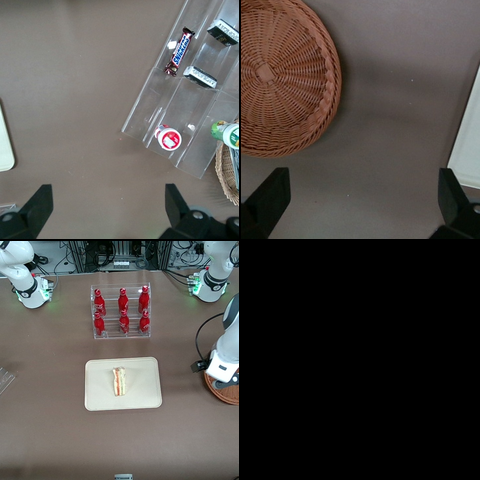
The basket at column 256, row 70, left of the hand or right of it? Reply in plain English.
Hmm, left.
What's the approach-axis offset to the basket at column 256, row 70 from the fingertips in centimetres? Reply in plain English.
I'd say 29.7 cm.
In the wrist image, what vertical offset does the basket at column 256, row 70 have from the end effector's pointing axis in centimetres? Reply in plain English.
Looks like 3.9 cm up.
